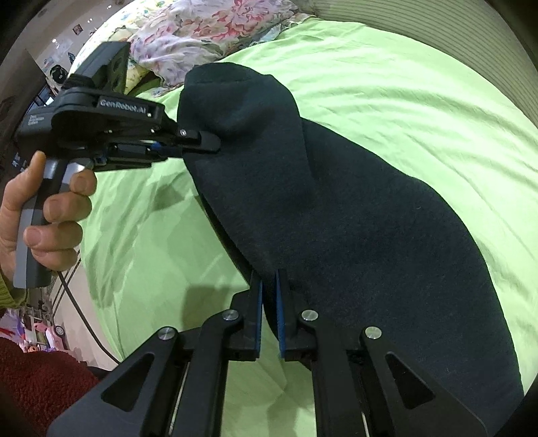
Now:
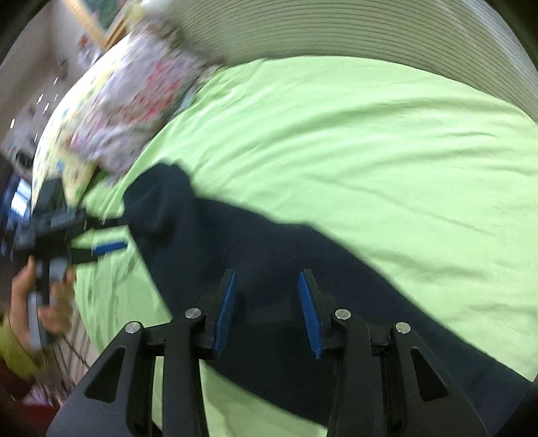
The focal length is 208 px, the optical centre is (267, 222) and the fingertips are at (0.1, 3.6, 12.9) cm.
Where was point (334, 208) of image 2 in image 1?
[437, 179]
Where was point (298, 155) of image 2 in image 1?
[403, 117]
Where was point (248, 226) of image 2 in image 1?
[357, 160]
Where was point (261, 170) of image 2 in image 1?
[363, 116]
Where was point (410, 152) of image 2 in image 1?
[495, 161]
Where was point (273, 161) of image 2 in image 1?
[376, 113]
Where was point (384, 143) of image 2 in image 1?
[478, 143]
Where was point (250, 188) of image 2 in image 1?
[350, 128]
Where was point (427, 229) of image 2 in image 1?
[502, 233]
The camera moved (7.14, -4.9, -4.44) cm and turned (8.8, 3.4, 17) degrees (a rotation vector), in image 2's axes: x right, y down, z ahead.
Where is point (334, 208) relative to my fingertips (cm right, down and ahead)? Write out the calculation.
Match in image 1: (437, 179)
Lens distortion: too large to triangulate
Depth ≈ 21.3 cm
Right of the camera ≈ 7.1 cm
Down from the camera ≈ -1.5 cm
Offset = (right, down, depth) − fingertips = (7.1, -1.5, 21.3) − (0.1, 3.6, 12.9) = (7.0, -5.1, 8.4) cm
Between the fingers? no
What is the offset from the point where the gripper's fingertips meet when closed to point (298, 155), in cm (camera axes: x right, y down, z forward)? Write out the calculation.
Match in image 1: (403, 117)
Lens distortion: too large to triangulate
Depth ≈ 25.6 cm
Right of the camera ≈ 4.0 cm
Down from the camera ≈ -8.7 cm
Offset = (right, down, depth) − fingertips = (4.0, -8.7, 25.6) − (0.1, 3.6, 12.9) = (3.9, -12.3, 12.7) cm
Between the fingers? no
